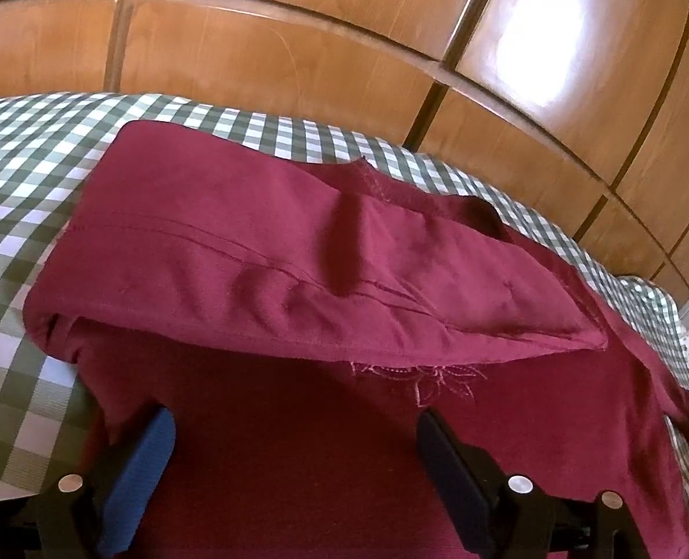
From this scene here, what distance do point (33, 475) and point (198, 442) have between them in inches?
2.16

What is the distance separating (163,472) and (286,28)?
403 mm

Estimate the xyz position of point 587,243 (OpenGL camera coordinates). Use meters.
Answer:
(0.467, 0.083, -0.573)

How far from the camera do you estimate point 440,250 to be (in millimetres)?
200

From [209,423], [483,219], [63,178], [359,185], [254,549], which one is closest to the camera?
[254,549]

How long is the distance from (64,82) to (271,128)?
0.277 m

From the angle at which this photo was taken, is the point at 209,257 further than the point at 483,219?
No

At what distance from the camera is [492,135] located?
16.83 inches

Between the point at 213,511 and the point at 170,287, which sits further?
the point at 170,287

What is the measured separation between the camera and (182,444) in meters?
0.090

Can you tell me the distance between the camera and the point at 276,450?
0.329 ft

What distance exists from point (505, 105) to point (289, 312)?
0.433 m

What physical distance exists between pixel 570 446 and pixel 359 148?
0.315m

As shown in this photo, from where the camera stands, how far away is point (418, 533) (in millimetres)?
92

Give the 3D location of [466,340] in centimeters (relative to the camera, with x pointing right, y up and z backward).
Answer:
(5.6, -2.6, -15.7)

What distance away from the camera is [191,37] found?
0.301 m

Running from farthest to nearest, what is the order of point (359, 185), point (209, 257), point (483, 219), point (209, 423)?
point (483, 219) > point (359, 185) > point (209, 257) > point (209, 423)

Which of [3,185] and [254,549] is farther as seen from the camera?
[3,185]

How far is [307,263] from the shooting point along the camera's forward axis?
15.0 centimetres

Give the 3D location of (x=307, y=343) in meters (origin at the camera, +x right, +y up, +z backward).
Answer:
(-0.013, -0.022, -0.123)

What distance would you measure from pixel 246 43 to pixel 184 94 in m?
0.092

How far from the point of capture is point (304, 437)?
107mm

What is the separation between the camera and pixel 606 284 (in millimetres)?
454
